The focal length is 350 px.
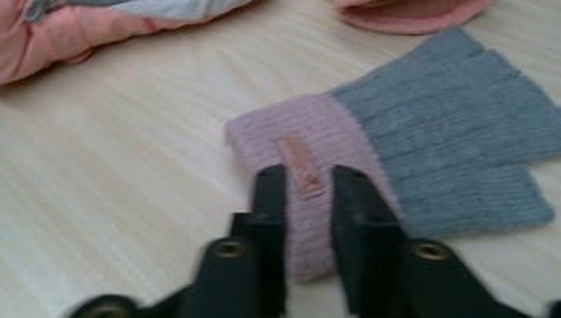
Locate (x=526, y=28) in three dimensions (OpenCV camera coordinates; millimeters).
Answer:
(149, -79, 217)

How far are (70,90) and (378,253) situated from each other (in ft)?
0.659

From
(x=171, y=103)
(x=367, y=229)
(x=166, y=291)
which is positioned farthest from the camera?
(x=171, y=103)

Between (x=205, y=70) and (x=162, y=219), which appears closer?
(x=162, y=219)

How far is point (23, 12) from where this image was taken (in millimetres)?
176

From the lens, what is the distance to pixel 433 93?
0.584 feet

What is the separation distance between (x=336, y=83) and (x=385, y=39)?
0.156 feet

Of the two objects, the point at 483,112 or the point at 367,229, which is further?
the point at 483,112

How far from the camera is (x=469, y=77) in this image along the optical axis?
0.188 meters

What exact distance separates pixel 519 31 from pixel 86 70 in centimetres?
26.2

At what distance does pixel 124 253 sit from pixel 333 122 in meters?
0.109

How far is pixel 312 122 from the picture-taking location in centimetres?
15.9

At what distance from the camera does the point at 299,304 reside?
139 millimetres

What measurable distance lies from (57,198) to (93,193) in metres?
0.017

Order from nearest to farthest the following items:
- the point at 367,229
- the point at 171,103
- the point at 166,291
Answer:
1. the point at 367,229
2. the point at 166,291
3. the point at 171,103

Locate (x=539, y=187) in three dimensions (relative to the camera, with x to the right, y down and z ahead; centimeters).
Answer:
(11.7, 1.3, 16.1)

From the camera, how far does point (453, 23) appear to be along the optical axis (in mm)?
219

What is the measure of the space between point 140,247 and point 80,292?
2.9 centimetres

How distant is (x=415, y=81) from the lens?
0.182m

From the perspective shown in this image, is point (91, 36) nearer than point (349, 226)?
No

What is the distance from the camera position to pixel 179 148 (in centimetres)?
17.9

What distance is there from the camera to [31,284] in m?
0.144

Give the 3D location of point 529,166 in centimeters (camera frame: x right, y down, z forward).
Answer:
(11.7, 0.3, 16.7)
